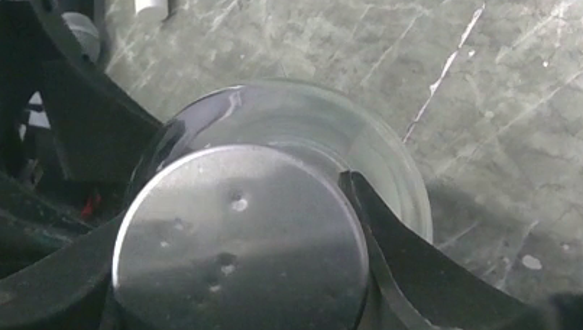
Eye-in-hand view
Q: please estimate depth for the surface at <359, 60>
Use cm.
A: about 33.8 cm
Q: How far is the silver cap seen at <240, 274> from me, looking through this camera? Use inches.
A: about 3.6 in
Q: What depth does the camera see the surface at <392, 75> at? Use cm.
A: about 32.1 cm
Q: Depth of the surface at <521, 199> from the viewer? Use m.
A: about 0.261 m
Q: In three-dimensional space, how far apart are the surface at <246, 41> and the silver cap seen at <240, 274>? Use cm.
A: about 33.9 cm
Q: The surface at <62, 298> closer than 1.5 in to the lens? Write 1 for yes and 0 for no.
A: 0
